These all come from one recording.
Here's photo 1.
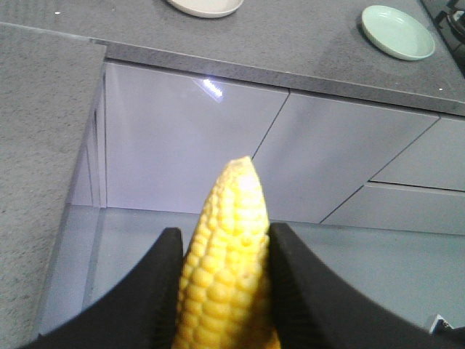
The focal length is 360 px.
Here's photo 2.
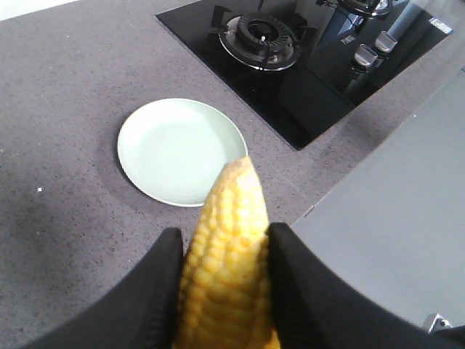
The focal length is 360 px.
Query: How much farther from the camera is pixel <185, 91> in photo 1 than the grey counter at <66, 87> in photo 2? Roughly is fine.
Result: 20 cm
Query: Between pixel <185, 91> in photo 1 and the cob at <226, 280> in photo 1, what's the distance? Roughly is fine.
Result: 72 cm
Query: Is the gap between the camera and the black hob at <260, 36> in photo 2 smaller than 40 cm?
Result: nope
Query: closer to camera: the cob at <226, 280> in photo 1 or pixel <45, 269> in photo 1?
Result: the cob at <226, 280> in photo 1
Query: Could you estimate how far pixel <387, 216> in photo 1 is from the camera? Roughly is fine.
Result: 142 cm
